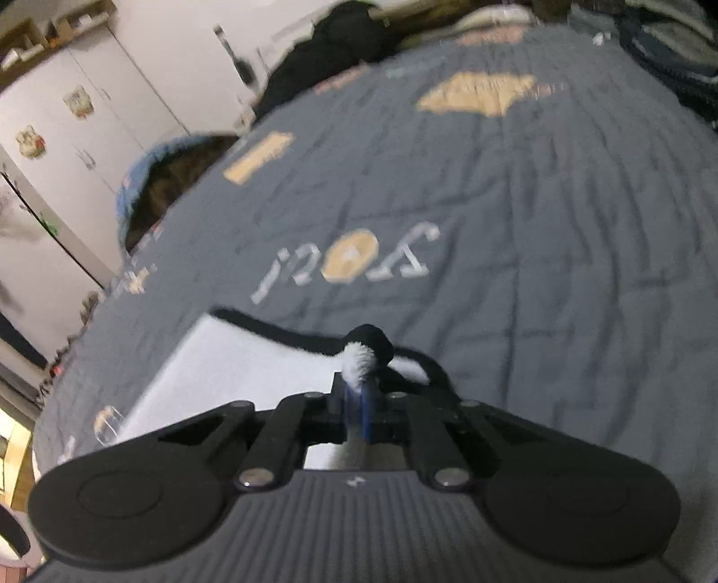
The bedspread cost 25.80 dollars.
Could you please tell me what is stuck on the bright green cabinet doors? The doors are white, with stickers.
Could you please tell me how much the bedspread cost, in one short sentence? The bedspread cost 25.80 dollars.
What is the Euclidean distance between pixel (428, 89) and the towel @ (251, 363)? Approximately 603 mm.
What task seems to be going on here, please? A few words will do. Picking up or folding a garment
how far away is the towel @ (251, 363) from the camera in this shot Approximately 207 mm.
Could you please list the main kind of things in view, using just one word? Fabrics
